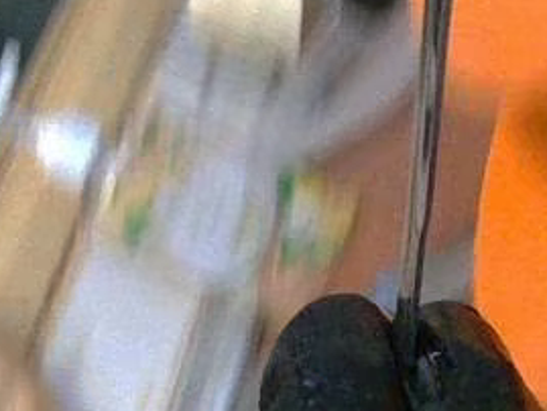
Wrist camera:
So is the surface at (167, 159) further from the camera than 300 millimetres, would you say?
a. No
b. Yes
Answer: b. Yes
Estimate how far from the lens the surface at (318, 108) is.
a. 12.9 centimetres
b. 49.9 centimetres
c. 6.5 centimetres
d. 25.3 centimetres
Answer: b. 49.9 centimetres
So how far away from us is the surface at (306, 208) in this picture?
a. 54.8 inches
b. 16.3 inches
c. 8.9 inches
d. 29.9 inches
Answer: b. 16.3 inches
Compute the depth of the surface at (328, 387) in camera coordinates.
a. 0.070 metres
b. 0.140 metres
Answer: a. 0.070 metres
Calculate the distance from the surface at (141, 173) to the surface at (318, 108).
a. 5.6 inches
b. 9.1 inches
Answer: a. 5.6 inches
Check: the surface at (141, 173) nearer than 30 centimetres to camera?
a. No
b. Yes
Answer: a. No
